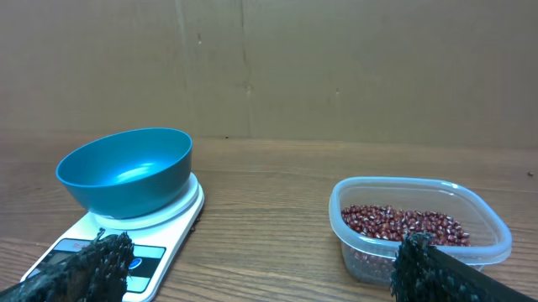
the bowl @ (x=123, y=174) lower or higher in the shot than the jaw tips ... higher
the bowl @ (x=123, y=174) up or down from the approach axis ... down
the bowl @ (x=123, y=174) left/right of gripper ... left
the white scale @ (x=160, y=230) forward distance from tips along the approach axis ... 19.7 cm
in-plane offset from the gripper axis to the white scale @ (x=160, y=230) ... 13.6 cm left, then 16.4 cm down
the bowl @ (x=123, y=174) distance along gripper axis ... 29.7 cm
